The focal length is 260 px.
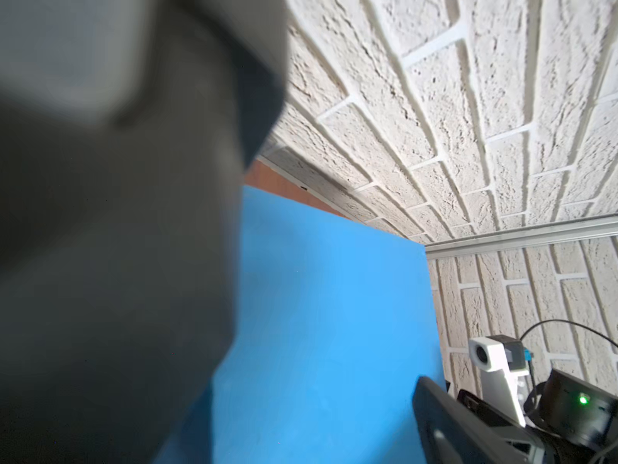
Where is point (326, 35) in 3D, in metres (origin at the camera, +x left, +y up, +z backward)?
(-0.012, 0.135, -0.193)

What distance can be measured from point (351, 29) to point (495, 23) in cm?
10.3

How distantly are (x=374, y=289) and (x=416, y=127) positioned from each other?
19.4 cm

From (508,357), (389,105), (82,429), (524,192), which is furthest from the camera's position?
(524,192)

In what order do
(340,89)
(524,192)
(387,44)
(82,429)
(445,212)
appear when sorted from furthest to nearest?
(445,212) → (524,192) → (340,89) → (387,44) → (82,429)

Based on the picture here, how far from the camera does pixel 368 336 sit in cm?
17.3

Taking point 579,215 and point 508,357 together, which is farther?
point 579,215

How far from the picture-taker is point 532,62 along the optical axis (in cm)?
22.9

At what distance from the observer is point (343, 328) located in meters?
0.157

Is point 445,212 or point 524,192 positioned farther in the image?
point 445,212

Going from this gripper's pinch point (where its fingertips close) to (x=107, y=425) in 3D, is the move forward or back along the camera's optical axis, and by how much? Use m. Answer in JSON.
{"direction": "back", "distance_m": 0.044}

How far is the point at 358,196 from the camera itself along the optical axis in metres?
0.439

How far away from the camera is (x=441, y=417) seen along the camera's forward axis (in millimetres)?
80

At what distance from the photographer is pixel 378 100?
25.6 centimetres

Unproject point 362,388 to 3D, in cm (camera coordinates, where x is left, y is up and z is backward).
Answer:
(-3.2, -8.9, -16.1)

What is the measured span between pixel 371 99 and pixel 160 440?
10.68 inches

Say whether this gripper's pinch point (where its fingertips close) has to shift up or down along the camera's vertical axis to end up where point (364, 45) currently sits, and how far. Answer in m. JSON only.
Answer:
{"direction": "up", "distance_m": 0.185}

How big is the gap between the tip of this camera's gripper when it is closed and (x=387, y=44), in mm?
226

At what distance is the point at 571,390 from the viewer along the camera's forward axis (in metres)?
0.338

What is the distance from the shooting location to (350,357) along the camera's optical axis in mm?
158

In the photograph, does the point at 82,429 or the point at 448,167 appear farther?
the point at 448,167

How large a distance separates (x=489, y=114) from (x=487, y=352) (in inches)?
10.64

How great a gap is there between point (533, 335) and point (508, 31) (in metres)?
0.633

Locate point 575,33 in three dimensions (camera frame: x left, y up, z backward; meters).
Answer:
(-0.197, 0.138, -0.210)

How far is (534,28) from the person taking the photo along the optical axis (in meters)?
0.204

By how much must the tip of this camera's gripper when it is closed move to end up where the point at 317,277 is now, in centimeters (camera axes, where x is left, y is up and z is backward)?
(-1.1, 2.7, -5.4)

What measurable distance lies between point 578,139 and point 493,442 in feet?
1.324
